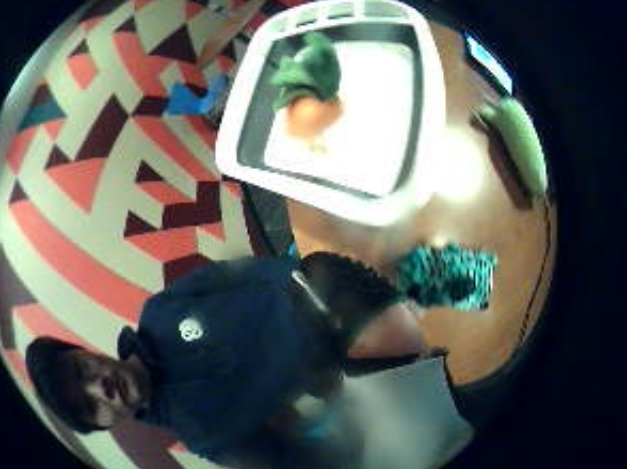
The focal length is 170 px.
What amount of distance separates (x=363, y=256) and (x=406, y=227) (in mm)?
76

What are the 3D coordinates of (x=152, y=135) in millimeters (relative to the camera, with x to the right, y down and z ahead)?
(-1328, -888, 829)

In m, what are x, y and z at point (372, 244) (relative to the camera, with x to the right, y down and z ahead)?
(0.088, 0.014, 0.247)

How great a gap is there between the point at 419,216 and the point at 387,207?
12.1 cm

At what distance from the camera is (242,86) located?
20.1 cm

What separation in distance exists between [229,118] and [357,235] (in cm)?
28.7

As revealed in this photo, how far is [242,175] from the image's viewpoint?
197mm

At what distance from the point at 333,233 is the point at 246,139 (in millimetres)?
223

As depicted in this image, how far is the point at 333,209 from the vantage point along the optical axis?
0.145m

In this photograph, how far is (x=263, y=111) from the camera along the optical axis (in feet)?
0.785

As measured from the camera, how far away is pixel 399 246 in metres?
0.229

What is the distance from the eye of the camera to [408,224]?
222 millimetres

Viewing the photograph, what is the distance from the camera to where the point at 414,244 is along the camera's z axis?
0.219m

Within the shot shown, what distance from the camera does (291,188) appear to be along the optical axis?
0.535 ft

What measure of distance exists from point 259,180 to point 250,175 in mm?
18

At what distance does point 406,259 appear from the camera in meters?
0.225

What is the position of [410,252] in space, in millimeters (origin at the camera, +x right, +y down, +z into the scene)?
(138, 25, 222)

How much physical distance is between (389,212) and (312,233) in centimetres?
17.5
